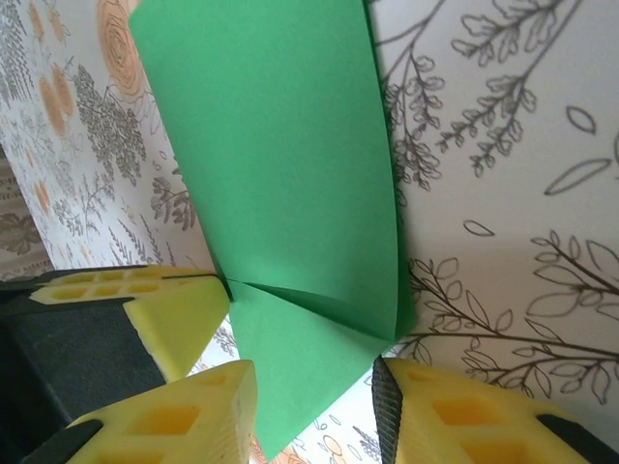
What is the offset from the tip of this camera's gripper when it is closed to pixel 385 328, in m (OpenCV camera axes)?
(0.017, -0.012, 0.001)

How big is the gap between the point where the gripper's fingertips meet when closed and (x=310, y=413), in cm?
5.1

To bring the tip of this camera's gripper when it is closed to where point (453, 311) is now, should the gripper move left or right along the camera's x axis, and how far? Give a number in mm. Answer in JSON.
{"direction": "right", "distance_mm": 29}

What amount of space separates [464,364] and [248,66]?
0.090 metres

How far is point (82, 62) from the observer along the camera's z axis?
0.188 metres

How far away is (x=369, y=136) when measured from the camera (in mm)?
79

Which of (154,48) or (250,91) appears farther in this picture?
(154,48)

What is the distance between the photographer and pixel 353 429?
12.3 cm

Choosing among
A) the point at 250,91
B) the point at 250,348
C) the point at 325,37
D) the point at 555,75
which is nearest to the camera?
the point at 555,75

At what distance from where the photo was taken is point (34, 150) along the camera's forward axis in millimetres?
357

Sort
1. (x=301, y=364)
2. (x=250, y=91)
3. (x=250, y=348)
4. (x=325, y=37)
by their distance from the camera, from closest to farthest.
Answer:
(x=325, y=37), (x=250, y=91), (x=301, y=364), (x=250, y=348)

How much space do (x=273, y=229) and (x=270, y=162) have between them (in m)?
0.020

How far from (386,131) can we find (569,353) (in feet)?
0.172

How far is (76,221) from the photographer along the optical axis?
326 millimetres

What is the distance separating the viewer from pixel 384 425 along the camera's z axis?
83 millimetres

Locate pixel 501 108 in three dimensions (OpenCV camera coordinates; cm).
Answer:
(3.0, -2.0, 6.0)

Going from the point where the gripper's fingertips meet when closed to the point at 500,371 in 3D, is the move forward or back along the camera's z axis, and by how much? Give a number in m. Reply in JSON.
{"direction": "back", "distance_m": 0.017}

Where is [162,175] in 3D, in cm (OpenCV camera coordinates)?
(-6.5, -2.4, 16.3)

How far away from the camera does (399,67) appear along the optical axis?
0.070 meters

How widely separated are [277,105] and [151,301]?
0.074m

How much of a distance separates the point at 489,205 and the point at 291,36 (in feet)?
0.186

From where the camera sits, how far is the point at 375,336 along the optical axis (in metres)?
0.098

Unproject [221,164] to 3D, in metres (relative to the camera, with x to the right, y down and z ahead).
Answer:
(-0.029, -0.022, 0.123)

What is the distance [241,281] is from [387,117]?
3.43 inches

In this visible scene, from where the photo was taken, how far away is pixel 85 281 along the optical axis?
5.70 inches

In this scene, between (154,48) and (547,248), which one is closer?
(547,248)

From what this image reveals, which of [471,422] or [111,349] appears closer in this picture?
[471,422]
